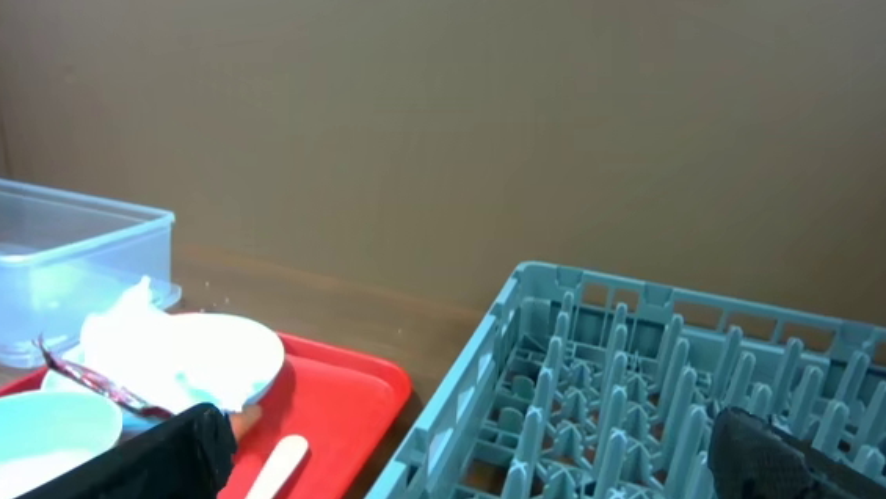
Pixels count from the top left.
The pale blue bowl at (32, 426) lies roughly 39.9 cm from the fingertips.
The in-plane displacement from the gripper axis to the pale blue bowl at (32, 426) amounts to 30.0 cm left and 18.5 cm down.
